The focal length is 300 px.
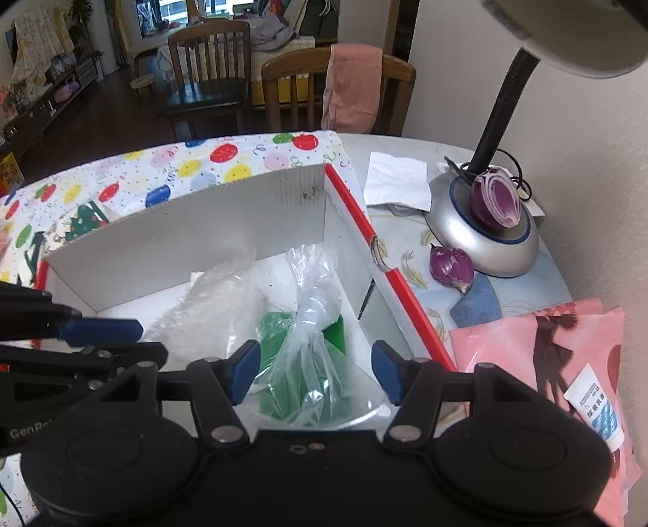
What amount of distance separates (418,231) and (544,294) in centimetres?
19.1

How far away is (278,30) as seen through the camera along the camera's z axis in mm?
1237

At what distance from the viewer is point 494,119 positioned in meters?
0.28

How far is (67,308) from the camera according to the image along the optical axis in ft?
0.40

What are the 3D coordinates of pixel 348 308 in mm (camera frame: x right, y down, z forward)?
(29, 31, 288)

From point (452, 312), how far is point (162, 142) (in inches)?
80.98

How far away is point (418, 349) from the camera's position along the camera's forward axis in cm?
17.6

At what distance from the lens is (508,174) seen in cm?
44.8

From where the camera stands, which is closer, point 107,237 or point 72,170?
point 107,237

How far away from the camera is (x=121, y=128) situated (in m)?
1.86

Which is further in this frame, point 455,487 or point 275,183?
point 275,183

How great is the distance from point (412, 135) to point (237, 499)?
974 millimetres

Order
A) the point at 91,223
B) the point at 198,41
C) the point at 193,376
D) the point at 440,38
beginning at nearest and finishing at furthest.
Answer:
the point at 193,376 < the point at 91,223 < the point at 440,38 < the point at 198,41

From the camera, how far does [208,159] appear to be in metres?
0.41

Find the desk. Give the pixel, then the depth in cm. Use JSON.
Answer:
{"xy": [405, 150], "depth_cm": 44.0}

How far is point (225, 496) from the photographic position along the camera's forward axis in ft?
0.12

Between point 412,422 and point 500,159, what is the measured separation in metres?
0.58

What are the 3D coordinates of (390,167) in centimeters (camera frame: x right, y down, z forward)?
(10.5, -15.7, 40.9)

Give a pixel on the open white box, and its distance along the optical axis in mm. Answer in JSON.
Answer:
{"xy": [182, 227], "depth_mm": 239}

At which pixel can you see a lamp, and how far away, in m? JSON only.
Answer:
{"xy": [482, 239], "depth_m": 0.312}
